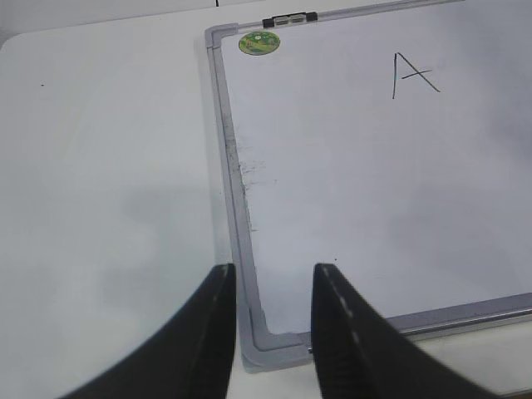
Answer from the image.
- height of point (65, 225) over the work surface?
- ~0.0 inches
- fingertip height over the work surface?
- ~7.6 inches
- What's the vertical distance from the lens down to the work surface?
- ~12.1 inches
